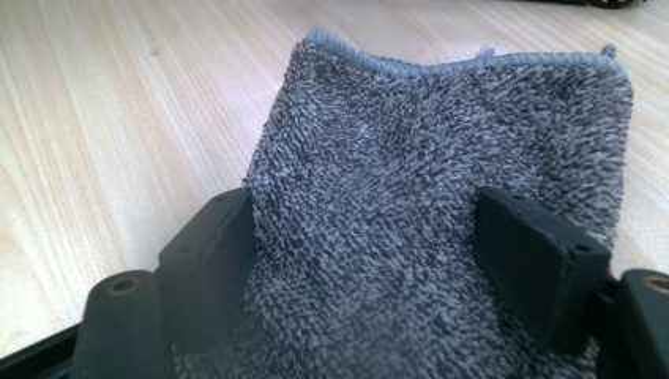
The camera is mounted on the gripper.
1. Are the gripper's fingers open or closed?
They are open.
2. camera to the grey cloth at (441, 182) longer than camera to the surface at (52, 237)?
No
3. Depth to the surface at (526, 183), please. Answer in centimetres. Number only.
8.7
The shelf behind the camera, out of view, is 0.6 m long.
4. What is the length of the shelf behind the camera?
0.6 m
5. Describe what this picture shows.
A fuzzy grey cloth lies on a pale wood-grain surface, with two black gripper fingers at the lower left and right.
6. If you stretched a string from the surface at (239, 296) straight to the grey cloth at (441, 182), how long would it be in centimetres? Number only.
5.7
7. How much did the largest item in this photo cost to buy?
I can't tell its price from the photo.
